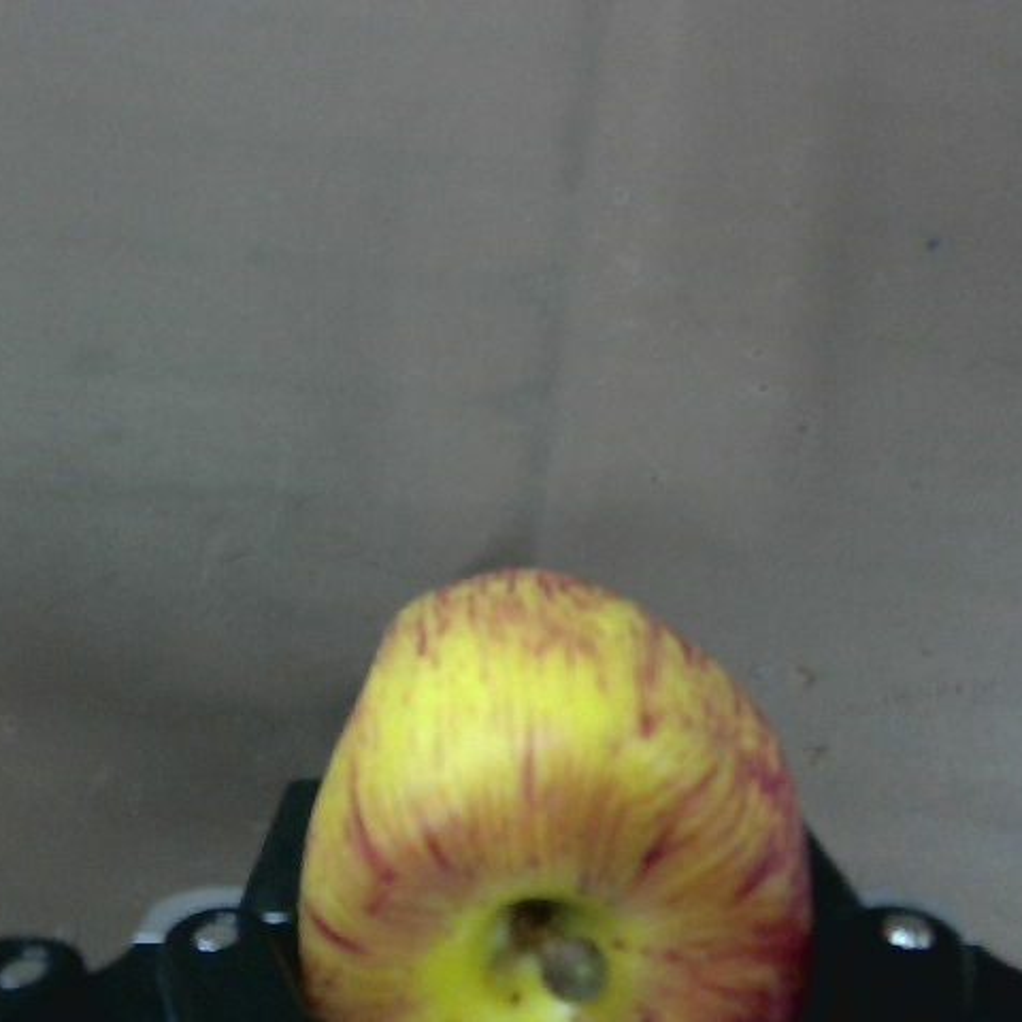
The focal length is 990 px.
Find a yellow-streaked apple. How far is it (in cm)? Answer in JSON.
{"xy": [558, 831], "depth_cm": 10.7}
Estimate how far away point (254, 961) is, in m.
0.106
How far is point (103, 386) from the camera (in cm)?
16.7
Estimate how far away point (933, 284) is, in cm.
16.8
